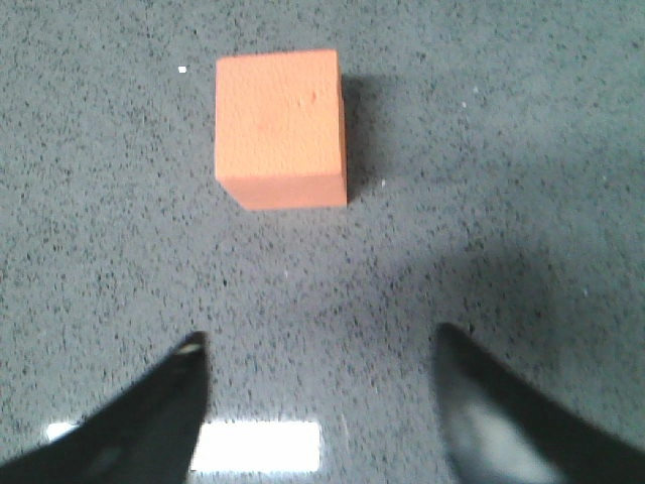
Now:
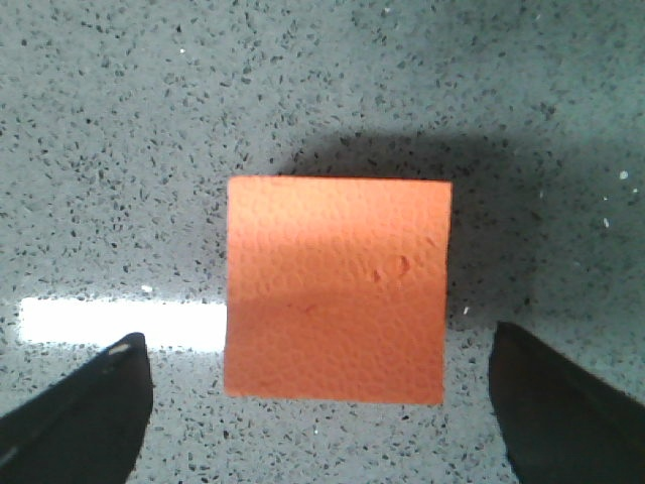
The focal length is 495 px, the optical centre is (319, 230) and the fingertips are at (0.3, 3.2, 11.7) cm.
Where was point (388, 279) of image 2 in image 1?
[306, 105]
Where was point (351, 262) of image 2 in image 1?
[285, 98]
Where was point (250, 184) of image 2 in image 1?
[228, 60]
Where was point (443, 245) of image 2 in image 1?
[334, 84]
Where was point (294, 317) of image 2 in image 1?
[254, 130]
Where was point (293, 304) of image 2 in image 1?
[254, 123]
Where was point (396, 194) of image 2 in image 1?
[307, 59]
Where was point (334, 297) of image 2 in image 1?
[276, 118]
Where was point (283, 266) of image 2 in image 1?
[247, 103]
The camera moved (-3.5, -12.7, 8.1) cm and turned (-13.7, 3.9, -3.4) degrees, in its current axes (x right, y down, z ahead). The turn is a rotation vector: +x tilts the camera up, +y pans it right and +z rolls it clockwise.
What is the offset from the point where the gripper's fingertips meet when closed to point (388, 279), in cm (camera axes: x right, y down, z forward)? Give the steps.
Same point in image 1: (306, 105)
Lens distortion: small
Without the rotation = (306, 105) rotated by (13.7, -3.9, 3.4) degrees = (281, -34)
Shift in y = -34 - 279 = -313 px
Pixels from centre = -34 - 230 = -264 px
Depth = (focal length * move down - pixels from centre * move ahead) / shift = (495 * (-12.7) - (-264) * 8.1) / (-313) = (-6286.5 - (-2138.4)) / (-313) = -4148.1 / (-313) = 13.3 cm
Right of the camera = (x - centre x) * depth / focal length = (388 - 319) * 13.3 / 495 = 1.9 cm
Down from the camera = (y - centre y) * depth / focal length = (279 - 230) * 13.3 / 495 = 1.3 cm
From the fingertips = (right, down, depth) - fingertips = (1.9, 1.3, 13.3) - (0.3, 3.2, 11.7) = (1.6, -1.9, 1.6) cm
If I closed now, would that point be between the fingertips? no
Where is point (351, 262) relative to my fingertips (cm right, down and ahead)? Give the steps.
Same point in image 1: (285, 98)
Lens distortion: small
Without the rotation = (285, 98) rotated by (13.7, -3.9, 3.4) degrees = (258, -45)
Shift in y = -45 - 262 = -307 px
Pixels from centre = -45 - 230 = -275 px
Depth = (focal length * move down - pixels from centre * move ahead) / shift = (495 * (-12.7) - (-275) * 8.1) / (-307) = (-6286.5 - (-2227.5)) / (-307) = -4059 / (-307) = 13.2 cm
Right of the camera = (x - centre x) * depth / focal length = (351 - 319) * 13.2 / 495 = 0.9 cm
Down from the camera = (y - centre y) * depth / focal length = (262 - 230) * 13.2 / 495 = 0.9 cm
From the fingertips = (right, down, depth) - fingertips = (0.9, 0.9, 13.2) - (0.3, 3.2, 11.7) = (0.6, -2.3, 1.5) cm
If I closed now, would that point be between the fingertips? no
